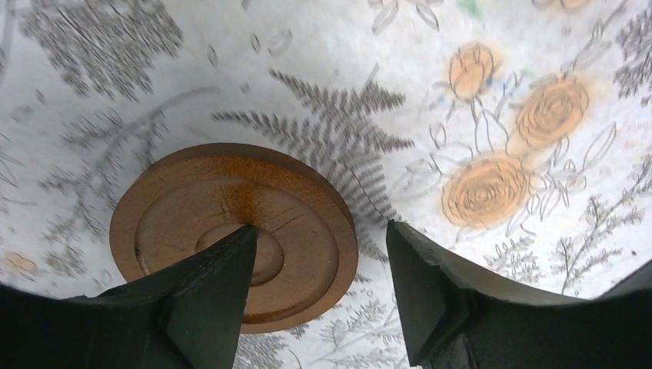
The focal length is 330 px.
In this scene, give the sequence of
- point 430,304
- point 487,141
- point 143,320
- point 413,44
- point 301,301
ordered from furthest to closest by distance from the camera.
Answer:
point 301,301 → point 487,141 → point 413,44 → point 430,304 → point 143,320

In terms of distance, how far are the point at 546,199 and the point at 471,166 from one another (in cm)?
4.4

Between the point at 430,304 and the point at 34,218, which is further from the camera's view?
the point at 34,218

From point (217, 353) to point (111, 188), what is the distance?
8.8 centimetres

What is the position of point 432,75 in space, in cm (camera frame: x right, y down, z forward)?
(3.8, -4.0, 11.8)

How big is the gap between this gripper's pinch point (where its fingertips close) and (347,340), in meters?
0.098

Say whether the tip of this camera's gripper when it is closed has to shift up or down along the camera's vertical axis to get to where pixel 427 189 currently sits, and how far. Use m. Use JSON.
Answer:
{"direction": "up", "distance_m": 0.018}

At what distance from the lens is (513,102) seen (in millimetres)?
125

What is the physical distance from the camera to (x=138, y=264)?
0.488 ft

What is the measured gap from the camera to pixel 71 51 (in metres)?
0.109

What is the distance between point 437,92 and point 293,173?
6.2cm

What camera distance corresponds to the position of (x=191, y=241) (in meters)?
0.143

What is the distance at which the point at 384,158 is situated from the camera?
13.6 cm

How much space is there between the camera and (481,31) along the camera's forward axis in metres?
0.111

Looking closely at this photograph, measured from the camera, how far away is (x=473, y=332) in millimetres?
66

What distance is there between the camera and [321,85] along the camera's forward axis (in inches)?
4.68

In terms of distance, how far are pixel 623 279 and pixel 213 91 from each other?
237mm

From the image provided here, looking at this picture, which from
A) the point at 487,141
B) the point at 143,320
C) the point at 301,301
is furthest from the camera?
the point at 301,301

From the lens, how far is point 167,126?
4.91 inches

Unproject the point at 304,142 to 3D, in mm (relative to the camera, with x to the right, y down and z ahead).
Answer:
(-9, -18, 131)

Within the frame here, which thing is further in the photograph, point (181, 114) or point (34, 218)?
point (34, 218)

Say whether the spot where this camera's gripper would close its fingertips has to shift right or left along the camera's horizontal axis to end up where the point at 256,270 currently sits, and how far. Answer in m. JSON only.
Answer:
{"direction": "left", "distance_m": 0.031}

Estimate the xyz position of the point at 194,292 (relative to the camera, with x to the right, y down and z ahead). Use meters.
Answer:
(-0.031, 0.025, 0.078)

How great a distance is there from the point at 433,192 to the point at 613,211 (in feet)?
0.303

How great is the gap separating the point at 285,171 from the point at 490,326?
0.086 meters

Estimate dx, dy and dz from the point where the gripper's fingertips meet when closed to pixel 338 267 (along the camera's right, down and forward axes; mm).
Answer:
(7, 18, 3)
